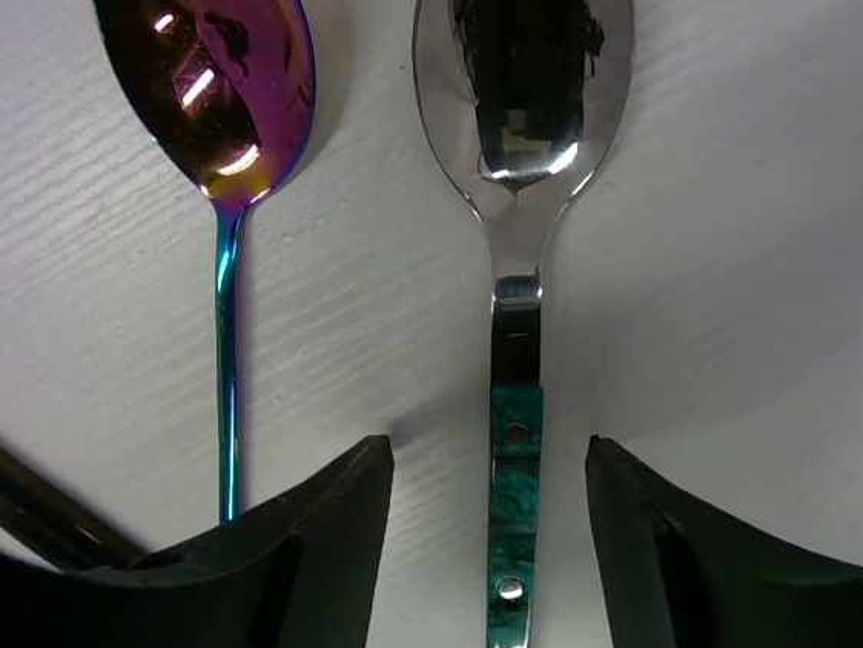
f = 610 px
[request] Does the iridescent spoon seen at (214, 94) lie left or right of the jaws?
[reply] left
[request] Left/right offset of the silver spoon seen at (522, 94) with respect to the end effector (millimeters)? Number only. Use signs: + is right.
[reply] 7
